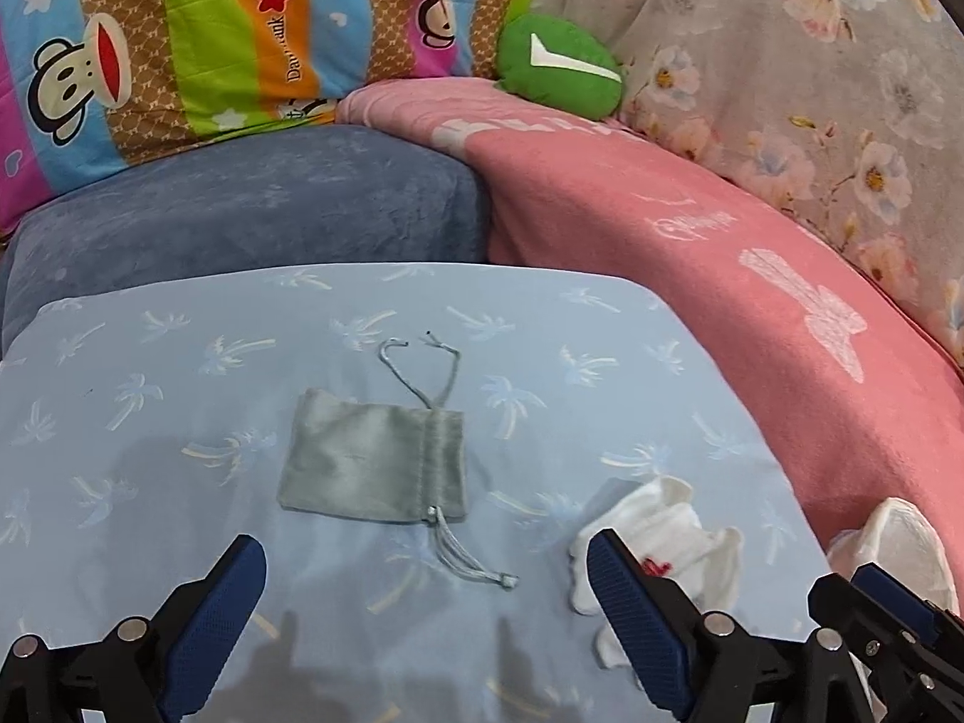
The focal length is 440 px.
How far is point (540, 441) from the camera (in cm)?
25.6
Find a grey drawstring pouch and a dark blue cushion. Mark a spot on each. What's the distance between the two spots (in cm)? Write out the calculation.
Grey drawstring pouch: at (373, 460), depth: about 22.6 cm
Dark blue cushion: at (247, 199), depth: about 47.2 cm
Difference in the image plane: about 35.6 cm
Depth difference = 47.2 - 22.6 = 24.6 cm
Straight-line distance = sqrt(difference in the image plane^2 + depth difference^2) = sqrt(35.6^2 + 24.6^2) = 43.3 cm
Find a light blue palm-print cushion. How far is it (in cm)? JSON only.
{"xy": [133, 448], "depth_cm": 22.2}
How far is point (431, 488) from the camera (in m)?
0.22
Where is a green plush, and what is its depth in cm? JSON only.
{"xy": [560, 64], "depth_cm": 79.8}
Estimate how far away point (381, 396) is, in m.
0.27
